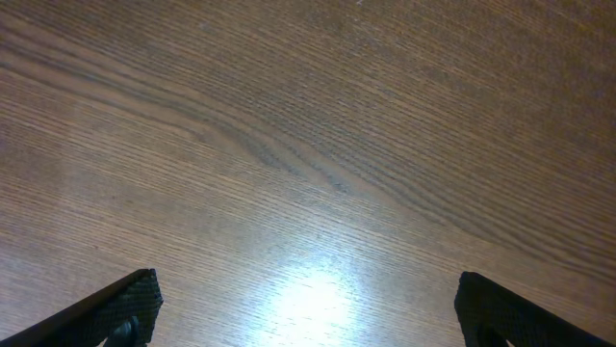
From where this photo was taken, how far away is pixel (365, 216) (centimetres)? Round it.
22
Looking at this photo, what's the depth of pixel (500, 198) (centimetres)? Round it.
22
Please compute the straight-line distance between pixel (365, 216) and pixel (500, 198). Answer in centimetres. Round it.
10
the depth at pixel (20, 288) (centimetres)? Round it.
21
